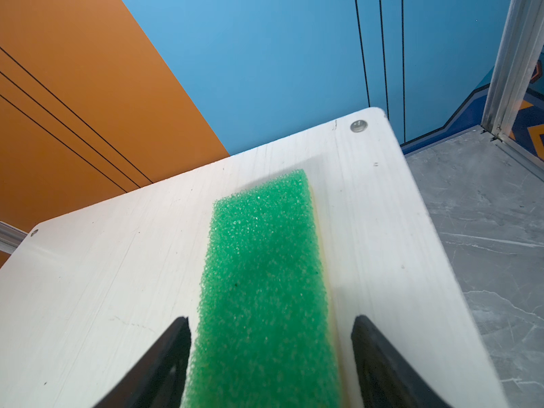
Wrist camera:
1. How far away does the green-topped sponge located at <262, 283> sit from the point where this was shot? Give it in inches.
4.6 inches
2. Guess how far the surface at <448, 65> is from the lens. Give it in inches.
17.5 inches
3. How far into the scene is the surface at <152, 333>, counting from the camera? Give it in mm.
150 millimeters
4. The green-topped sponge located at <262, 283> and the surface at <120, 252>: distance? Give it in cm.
17.2 centimeters
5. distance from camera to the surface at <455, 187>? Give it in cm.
46.9 centimeters
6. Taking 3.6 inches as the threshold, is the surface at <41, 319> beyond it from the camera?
yes
